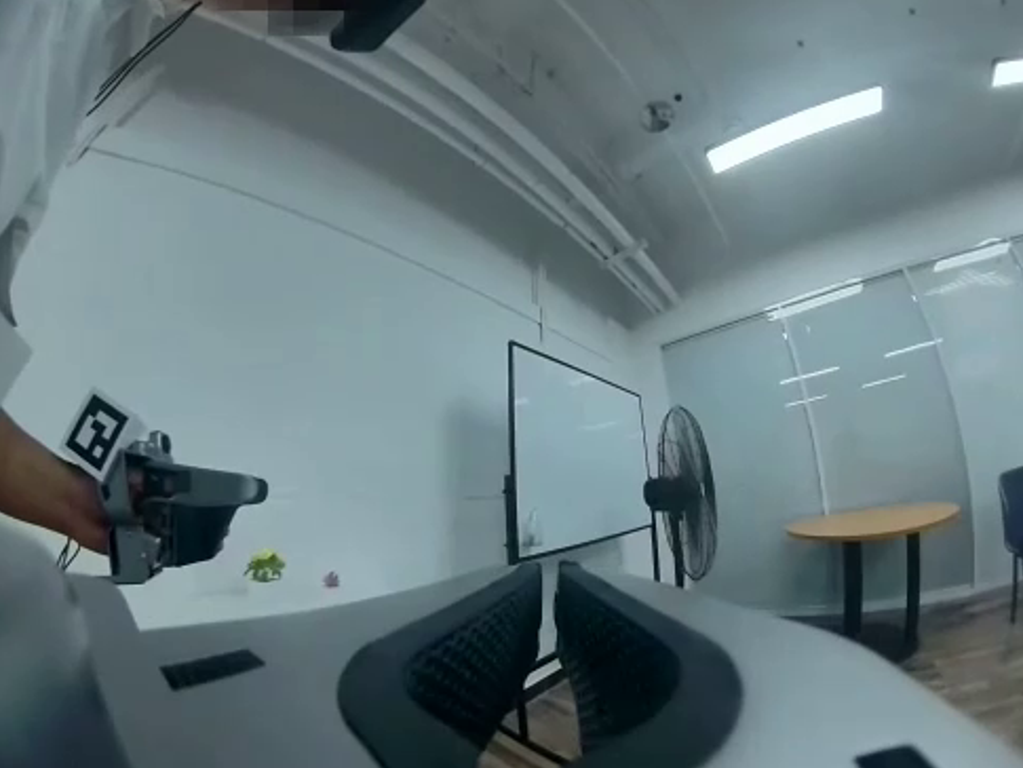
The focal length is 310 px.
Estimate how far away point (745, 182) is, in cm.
247.8
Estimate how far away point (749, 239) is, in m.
2.499
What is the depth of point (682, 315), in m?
2.862
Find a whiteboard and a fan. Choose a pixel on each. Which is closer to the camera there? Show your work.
Whiteboard: at (578, 431), depth ≈ 157.5 cm
Fan: at (682, 492), depth ≈ 134.5 cm
Depths: 134.5 < 157.5
Closer to the camera: fan
